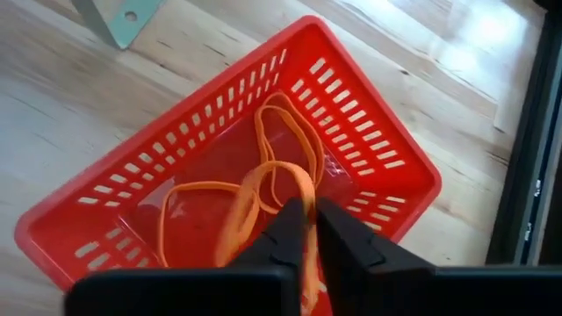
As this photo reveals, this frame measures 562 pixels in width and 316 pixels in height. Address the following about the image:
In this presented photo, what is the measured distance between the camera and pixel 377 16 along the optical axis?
0.724 ft

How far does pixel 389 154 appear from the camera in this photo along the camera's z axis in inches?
6.37

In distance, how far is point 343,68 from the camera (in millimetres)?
145

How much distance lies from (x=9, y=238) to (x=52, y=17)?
12.0 cm

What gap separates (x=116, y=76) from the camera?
0.16 metres

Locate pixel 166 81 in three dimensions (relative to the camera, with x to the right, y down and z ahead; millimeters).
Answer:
(-73, -46, 171)

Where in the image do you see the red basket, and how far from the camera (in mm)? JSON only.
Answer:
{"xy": [377, 124], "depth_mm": 155}

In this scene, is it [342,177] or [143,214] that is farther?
[342,177]

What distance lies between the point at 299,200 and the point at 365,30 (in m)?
0.17

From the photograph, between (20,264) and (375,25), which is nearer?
(20,264)

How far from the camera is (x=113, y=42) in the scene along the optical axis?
0.508ft

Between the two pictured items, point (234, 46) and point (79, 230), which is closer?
point (79, 230)

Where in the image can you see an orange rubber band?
[264,188]

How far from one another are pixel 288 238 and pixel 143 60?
5.95 inches

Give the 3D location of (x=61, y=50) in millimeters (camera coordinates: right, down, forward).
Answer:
(-125, -59, 156)

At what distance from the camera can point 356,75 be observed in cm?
14.3

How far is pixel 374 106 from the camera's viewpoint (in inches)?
5.82

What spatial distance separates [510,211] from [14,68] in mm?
346

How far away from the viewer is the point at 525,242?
219 millimetres
